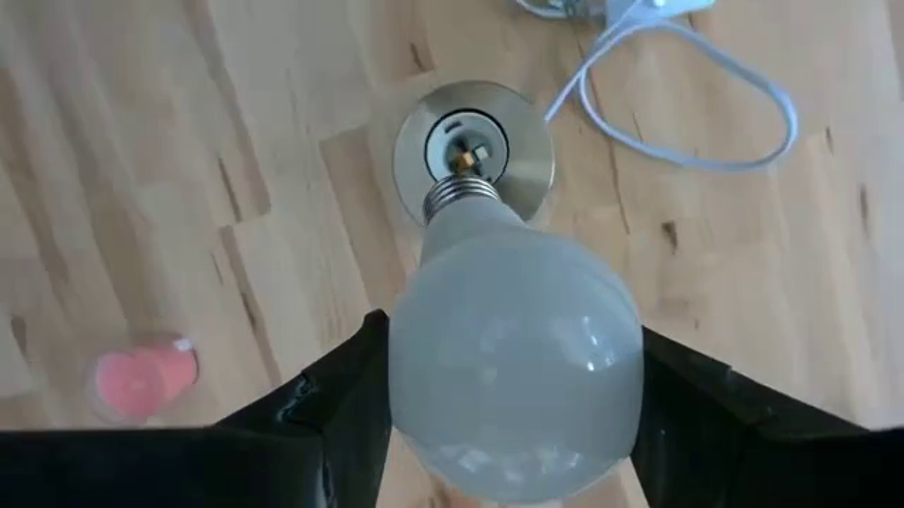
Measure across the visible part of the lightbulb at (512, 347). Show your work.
Physical size ≈ 4.9 cm
Endpoints: (396, 314), (642, 385)
Size in pixels = √((642 − 396)² + (385 − 314)²) = 256 px
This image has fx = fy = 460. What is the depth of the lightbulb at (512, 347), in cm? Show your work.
Depth = focal length × physical size / size in pixels = 460 × 4.9 / 256 = 8.8 cm
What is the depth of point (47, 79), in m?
0.306
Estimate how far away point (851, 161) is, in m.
0.276
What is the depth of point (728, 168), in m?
0.282
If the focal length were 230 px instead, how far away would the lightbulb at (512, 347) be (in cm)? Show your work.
Depth = focal length × physical size / size in pixels = 230 × 4.9 / 256 = 4.4 cm
